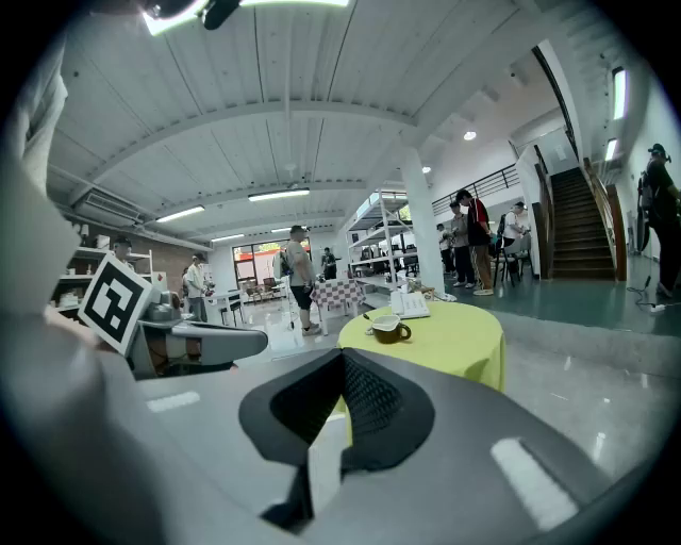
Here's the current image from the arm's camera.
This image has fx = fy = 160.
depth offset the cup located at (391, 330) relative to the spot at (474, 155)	-3.58 m
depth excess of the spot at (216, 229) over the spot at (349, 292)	1.96 m
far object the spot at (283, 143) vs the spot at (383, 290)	the spot at (383, 290)
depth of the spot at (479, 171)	4.12 m
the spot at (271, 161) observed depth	2.20 m
